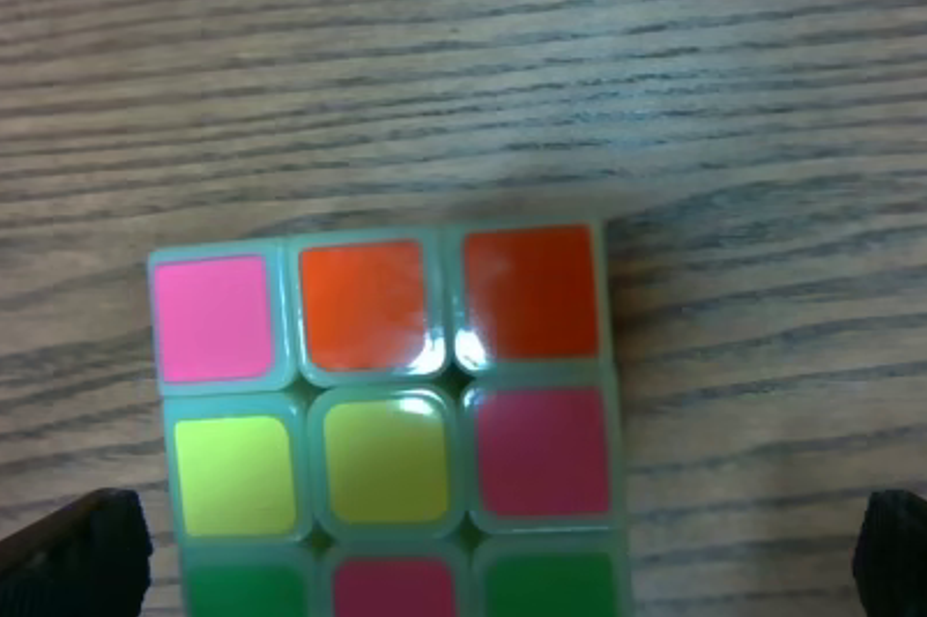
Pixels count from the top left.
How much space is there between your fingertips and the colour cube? Around 1 inch
